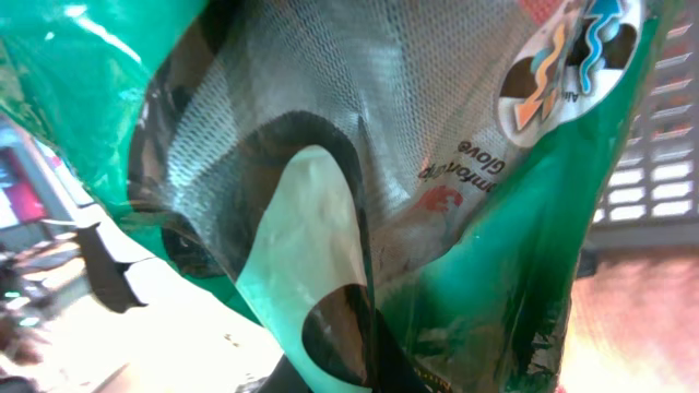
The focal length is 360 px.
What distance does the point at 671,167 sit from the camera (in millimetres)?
345

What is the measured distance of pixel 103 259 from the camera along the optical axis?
39.9 cm

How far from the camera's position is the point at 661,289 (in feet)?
1.105

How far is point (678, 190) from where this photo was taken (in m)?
0.353

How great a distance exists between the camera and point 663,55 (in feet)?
0.990

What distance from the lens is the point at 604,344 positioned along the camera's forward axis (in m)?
0.309

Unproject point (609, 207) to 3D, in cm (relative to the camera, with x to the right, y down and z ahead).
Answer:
(29.1, 1.4, 38.7)

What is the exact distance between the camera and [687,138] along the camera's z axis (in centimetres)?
32.8

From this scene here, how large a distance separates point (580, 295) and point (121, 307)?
516mm

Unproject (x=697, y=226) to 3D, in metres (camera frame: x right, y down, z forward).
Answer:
(0.361, 0.032, 0.362)

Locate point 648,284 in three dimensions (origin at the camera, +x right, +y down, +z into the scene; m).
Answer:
(0.299, 0.088, 0.347)

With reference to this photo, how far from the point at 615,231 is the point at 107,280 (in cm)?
58.4

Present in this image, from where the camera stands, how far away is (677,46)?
29.6 cm

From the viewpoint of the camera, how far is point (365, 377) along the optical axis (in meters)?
0.063
